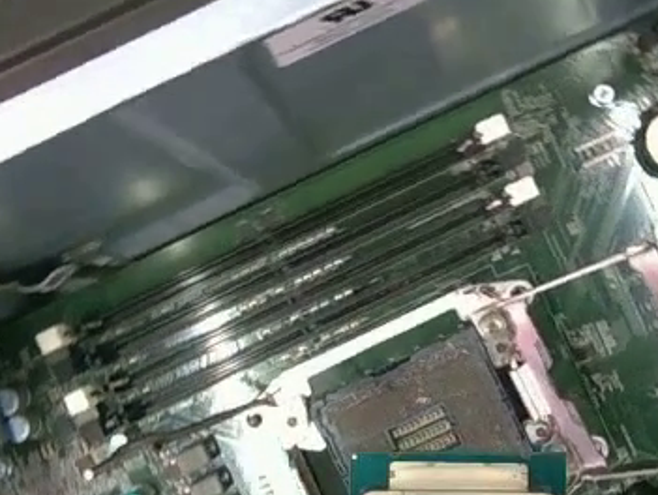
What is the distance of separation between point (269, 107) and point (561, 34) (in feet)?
0.343

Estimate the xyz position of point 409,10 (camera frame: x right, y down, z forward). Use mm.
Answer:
(16, -45, 141)

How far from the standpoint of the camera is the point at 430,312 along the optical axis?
9.34 inches

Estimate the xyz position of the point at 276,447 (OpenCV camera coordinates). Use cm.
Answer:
(-1.7, 6.5, 24.2)

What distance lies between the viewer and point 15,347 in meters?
0.255

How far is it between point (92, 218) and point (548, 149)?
0.457 feet

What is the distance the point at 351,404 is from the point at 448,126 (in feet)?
0.310

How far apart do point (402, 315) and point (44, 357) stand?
0.118m

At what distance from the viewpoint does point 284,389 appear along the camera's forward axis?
24.2cm

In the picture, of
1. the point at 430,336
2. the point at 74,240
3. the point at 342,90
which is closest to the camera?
the point at 342,90

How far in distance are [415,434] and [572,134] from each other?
0.110 m

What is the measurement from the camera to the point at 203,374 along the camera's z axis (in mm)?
245

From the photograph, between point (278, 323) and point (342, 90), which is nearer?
point (342, 90)

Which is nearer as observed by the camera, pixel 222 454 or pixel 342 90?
pixel 342 90

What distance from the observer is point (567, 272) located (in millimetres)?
234

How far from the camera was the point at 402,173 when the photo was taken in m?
0.238

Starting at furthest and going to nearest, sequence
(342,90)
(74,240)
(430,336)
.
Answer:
(430,336)
(74,240)
(342,90)

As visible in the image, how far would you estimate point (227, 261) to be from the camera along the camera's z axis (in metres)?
0.246

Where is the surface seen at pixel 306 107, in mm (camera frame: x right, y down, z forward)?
(-5, -33, 177)

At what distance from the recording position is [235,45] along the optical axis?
0.096 m

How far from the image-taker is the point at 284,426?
0.787 ft

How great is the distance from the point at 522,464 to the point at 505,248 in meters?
0.101
